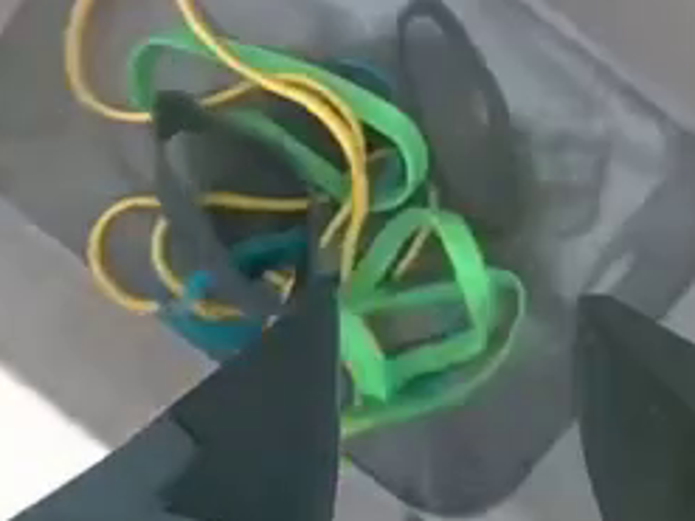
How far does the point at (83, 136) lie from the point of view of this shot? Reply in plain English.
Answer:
Approximately 223 millimetres.
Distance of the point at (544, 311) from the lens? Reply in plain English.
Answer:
It's roughly 227 millimetres from the lens.
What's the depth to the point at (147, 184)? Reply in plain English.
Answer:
223 millimetres from the camera.
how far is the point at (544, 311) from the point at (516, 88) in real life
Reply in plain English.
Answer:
Best guess: 55 millimetres.
